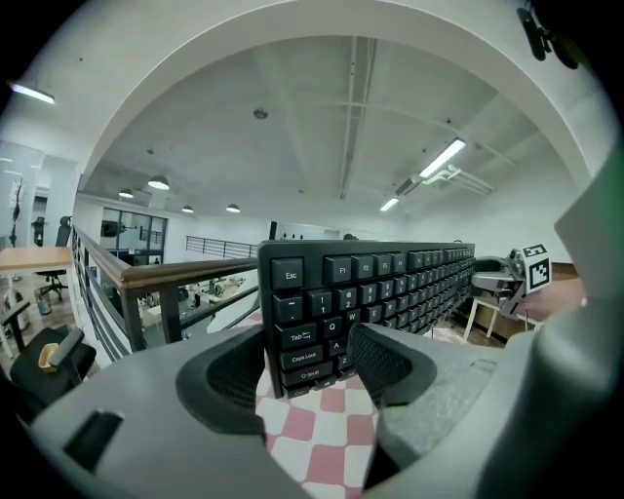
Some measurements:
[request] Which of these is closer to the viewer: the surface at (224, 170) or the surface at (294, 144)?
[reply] the surface at (294, 144)
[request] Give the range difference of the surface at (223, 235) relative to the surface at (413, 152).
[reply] 15.4 ft
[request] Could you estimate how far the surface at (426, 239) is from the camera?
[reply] 14.2 ft
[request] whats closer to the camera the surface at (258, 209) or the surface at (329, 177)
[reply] the surface at (329, 177)
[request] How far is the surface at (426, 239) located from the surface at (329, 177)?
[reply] 12.9 ft
